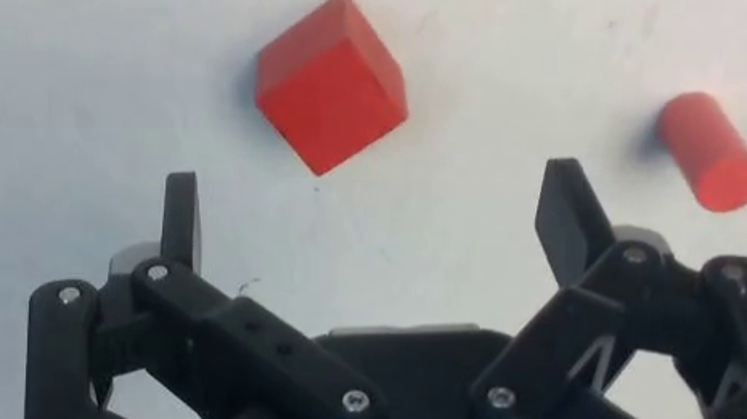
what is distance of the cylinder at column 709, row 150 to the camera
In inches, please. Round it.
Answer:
17
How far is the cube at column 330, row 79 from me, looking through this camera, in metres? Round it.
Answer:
0.41
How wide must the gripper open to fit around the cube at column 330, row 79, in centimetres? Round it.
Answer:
6
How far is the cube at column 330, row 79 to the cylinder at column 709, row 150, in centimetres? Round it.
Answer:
17
